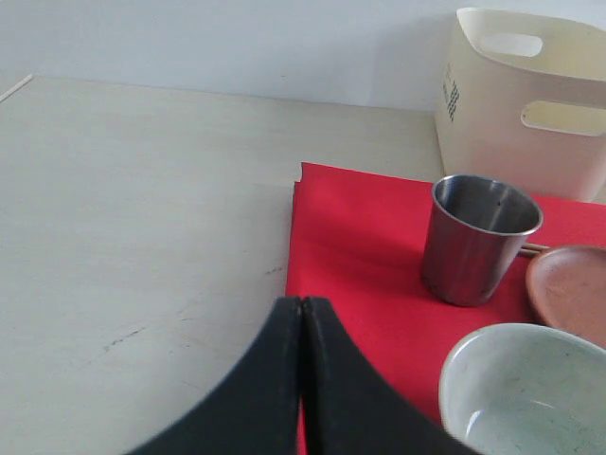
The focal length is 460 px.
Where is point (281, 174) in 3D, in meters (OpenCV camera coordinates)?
(-0.021, -0.035, 0.508)

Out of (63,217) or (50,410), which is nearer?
(50,410)

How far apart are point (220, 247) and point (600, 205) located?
0.372 m

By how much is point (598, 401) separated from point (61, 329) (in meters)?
0.343

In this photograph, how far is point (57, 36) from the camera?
2.062 feet

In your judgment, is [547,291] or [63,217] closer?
[547,291]

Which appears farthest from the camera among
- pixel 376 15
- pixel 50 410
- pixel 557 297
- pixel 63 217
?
pixel 376 15

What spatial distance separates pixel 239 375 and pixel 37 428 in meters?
0.253

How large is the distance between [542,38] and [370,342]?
0.498 meters

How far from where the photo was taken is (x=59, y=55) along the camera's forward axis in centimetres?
64.4

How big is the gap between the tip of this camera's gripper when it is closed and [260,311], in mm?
235

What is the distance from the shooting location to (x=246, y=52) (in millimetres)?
636

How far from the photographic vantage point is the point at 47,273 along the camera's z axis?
363mm

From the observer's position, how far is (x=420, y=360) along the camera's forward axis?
32.2cm

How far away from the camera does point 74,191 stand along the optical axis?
1.477 ft

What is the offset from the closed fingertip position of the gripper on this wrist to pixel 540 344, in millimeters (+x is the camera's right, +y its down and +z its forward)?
(140, 50, 160)

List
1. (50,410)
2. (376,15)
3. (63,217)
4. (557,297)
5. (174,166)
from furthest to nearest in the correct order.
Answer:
(376,15), (174,166), (63,217), (557,297), (50,410)

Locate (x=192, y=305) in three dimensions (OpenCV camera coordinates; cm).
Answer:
(-8.1, 7.4, 34.8)

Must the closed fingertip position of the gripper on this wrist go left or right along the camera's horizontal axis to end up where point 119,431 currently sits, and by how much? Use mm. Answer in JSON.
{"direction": "left", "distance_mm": 105}

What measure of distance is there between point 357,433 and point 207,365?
26.5 centimetres

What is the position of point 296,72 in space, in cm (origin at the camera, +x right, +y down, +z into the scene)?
(-0.6, -18.6, 65.0)

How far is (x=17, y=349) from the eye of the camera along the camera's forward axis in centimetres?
30.7

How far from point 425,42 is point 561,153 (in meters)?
0.260

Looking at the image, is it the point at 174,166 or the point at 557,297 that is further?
the point at 174,166

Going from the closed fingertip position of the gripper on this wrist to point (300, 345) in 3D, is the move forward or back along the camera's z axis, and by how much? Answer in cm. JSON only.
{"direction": "back", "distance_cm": 2.5}

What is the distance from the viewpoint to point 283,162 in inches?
20.82

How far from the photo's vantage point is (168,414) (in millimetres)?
279
